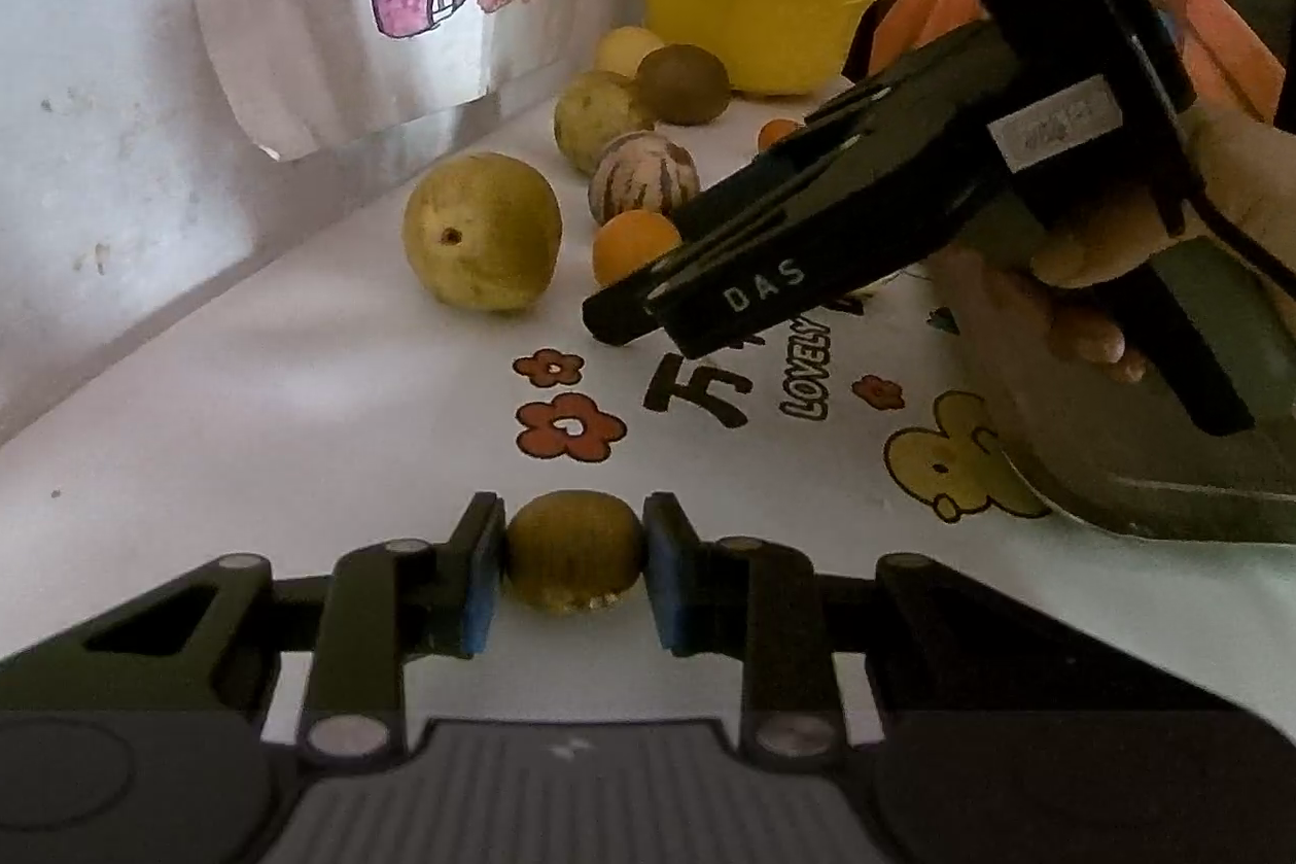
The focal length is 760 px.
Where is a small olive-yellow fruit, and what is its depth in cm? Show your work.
Location: (573, 550)
Endpoints: (574, 490), (574, 612)
Size in the image = 612 - 490 = 122 px
Real size ~ 2.2 cm
Distance = focal length * real size / size in the image = 760 * 2.2 / 122 = 13.7 cm
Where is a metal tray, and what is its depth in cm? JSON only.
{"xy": [1184, 450], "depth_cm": 20.7}
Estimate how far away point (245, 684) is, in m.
0.075
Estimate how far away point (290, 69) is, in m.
0.247
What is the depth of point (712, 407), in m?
0.224
